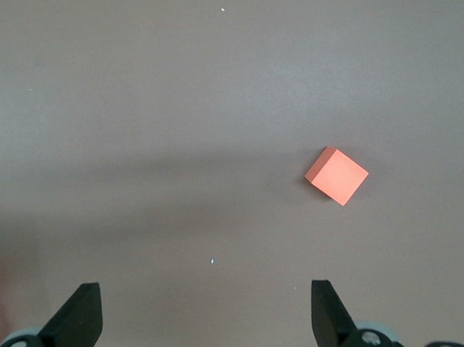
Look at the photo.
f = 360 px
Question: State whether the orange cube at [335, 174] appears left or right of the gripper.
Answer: right

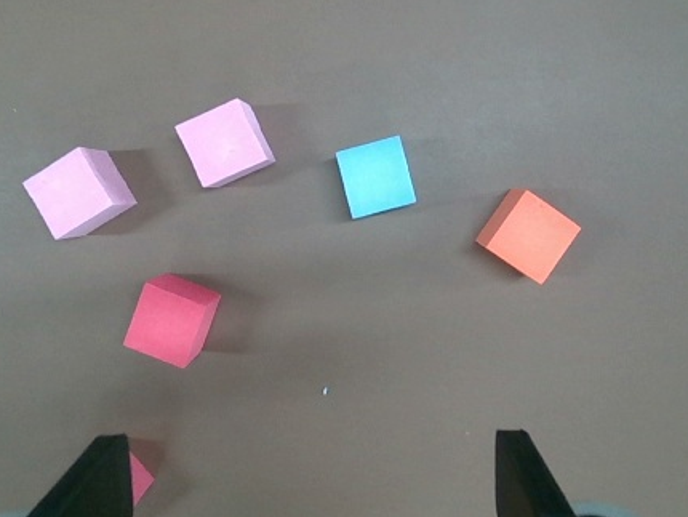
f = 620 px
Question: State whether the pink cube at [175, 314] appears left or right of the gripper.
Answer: left

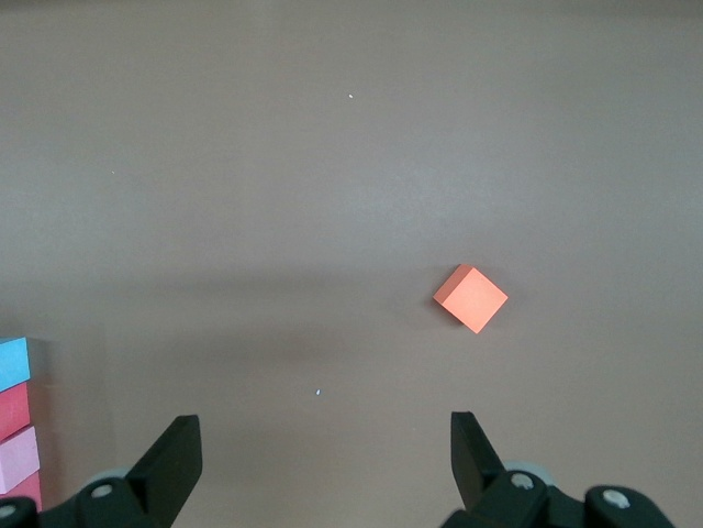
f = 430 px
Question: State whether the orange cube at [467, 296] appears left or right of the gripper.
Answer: right

